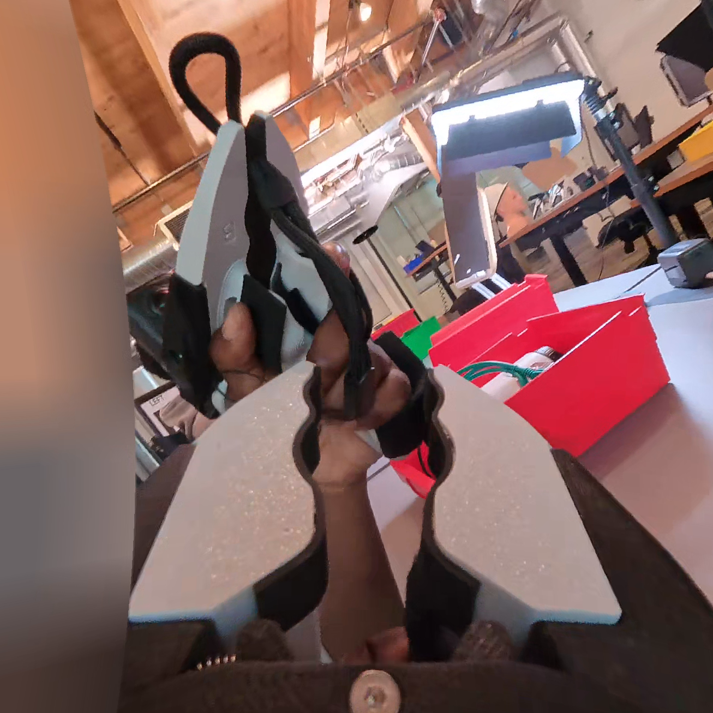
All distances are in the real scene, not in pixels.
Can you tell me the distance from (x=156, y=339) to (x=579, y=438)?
39.4 cm

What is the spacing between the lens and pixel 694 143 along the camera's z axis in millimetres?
1955

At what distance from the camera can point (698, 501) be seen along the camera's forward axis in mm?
295

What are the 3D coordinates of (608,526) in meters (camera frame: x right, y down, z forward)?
(0.044, 0.030, 0.072)

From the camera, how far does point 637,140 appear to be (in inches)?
129.35

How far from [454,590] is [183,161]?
5760mm

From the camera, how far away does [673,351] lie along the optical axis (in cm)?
52.1

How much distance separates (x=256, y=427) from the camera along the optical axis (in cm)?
9.8

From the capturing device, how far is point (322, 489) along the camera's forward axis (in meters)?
0.24

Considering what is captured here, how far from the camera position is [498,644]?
5.4 cm

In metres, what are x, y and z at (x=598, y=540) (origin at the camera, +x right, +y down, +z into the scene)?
(0.041, 0.031, 0.069)

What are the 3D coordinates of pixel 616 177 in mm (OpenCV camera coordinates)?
(1299, -863, 2227)

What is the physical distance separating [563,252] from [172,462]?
12.126 ft

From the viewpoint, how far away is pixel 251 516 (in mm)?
75

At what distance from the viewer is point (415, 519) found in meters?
0.53
